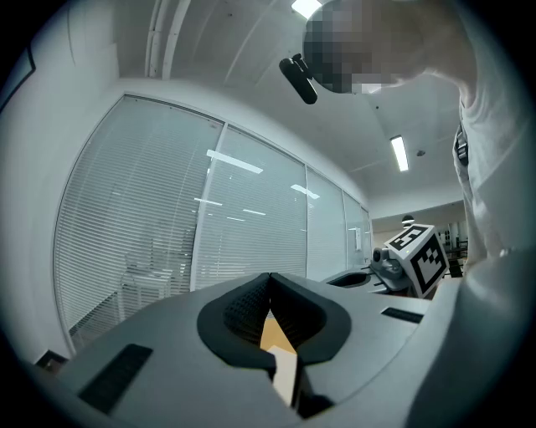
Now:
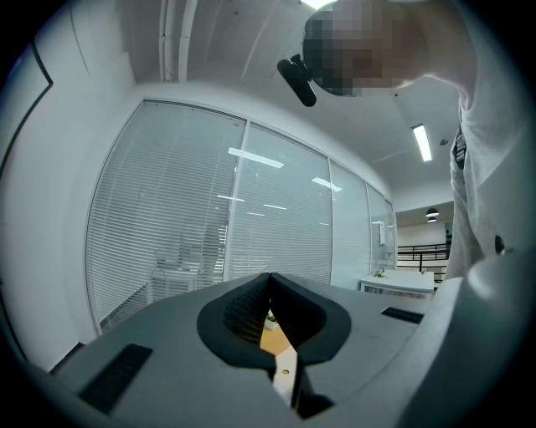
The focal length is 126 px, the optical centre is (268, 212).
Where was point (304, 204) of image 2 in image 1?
[279, 210]
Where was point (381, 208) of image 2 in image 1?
[357, 215]
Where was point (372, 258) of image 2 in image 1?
[348, 263]
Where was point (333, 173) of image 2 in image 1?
[310, 180]
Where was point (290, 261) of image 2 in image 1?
[264, 267]
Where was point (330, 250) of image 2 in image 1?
[306, 256]
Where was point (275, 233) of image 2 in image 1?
[249, 239]
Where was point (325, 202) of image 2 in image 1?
[300, 208]
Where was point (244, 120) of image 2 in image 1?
[222, 123]
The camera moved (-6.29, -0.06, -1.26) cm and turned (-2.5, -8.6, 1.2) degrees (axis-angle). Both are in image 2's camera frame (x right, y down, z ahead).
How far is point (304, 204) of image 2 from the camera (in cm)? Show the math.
In image 1: (279, 210)
Lens distortion: small
Without the rotation = (279, 210) rotated by (2.5, 8.6, -1.2) degrees = (298, 204)
Shift in x = 298 - 304 = -6 px, too small to triangulate
Estimated depth: about 124.7 cm
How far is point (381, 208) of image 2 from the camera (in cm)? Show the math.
In image 1: (357, 215)
Lens distortion: too large to triangulate
Estimated depth: about 231.5 cm
